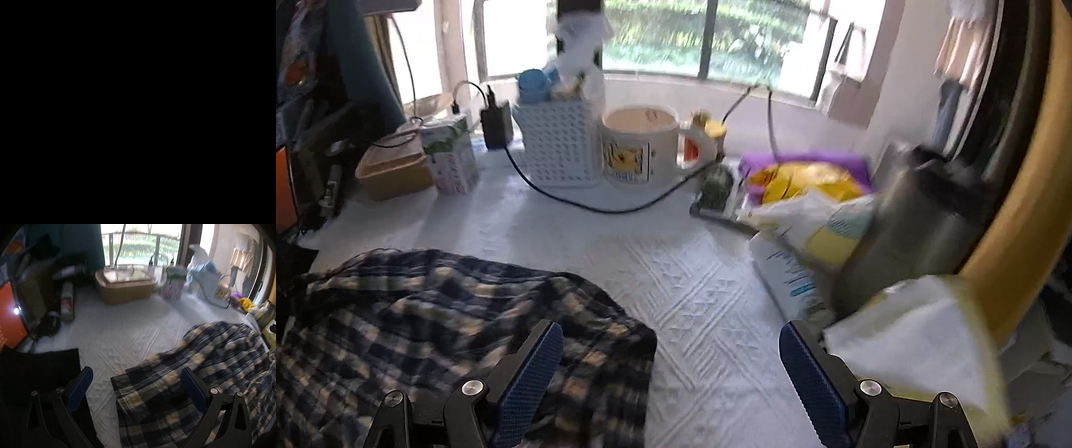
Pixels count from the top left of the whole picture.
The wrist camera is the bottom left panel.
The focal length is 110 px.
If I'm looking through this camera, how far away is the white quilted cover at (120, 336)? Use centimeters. 19.2 centimeters.
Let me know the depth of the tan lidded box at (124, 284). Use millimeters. 220 millimeters.
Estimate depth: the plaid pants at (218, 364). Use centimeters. 14.6 centimeters.
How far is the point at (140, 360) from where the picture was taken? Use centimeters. 16.4 centimeters.
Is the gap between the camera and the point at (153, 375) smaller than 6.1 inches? Yep.
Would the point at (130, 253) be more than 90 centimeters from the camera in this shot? Yep.
